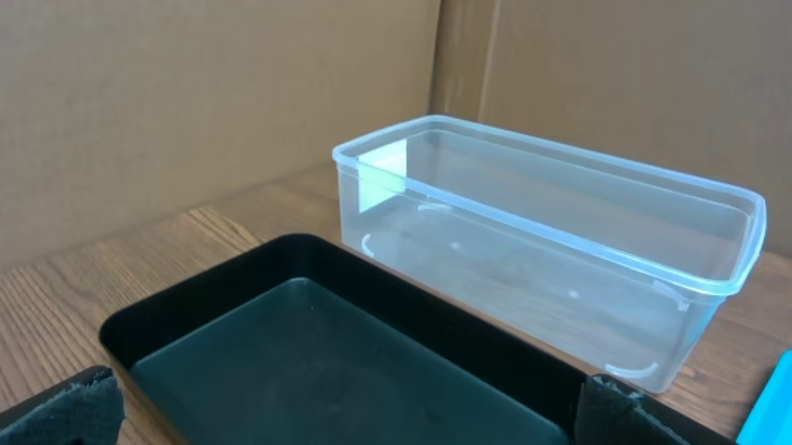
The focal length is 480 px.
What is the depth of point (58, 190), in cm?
45.5
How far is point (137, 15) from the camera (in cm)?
44.5
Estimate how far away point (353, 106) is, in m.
0.690
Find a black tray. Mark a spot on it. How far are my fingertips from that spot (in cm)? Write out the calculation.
Where the fingertips would meet: at (347, 394), depth ~ 9.5 cm
Black tray: at (358, 390), depth ~ 32.2 cm
Forward = object depth - fingertip depth = 32.2 - 9.5 = 22.7 cm
Right of the fingertips ~ 0.5 cm
Down from the fingertips ~ 7.8 cm
Straight-line distance = sqrt(forward**2 + right**2 + down**2) = sqrt(22.7**2 + 0.5**2 + 7.8**2) = 24.0 cm
